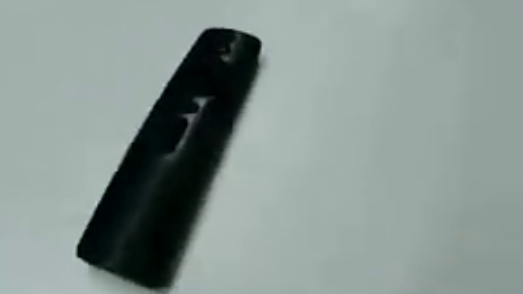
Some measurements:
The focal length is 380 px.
Prompt: how wide would u say the remote at <170, 156> is
Answer in inches. Tell me briefly.
Response: 1.7in

Prompt: How much distance separates the camera from the white table at <413, 98> (inches)? Tell me briefly.
Response: Looks like 9.2in.

